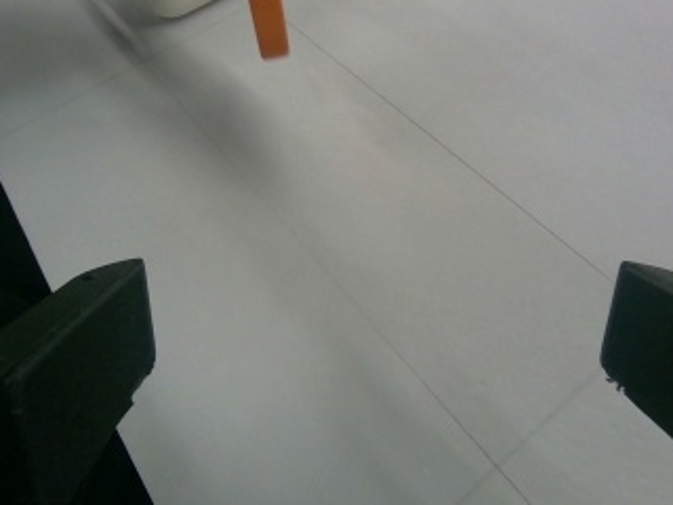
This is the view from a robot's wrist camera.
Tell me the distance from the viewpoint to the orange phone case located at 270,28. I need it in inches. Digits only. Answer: 6.7
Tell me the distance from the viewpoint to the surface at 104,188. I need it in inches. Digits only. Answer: 9.7
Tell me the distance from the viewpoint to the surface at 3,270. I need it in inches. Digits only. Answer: 12.0
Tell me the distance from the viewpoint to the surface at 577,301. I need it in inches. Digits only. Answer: 7.7
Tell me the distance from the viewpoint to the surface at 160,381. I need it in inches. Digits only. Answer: 7.6
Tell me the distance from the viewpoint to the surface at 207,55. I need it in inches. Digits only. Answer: 11.5
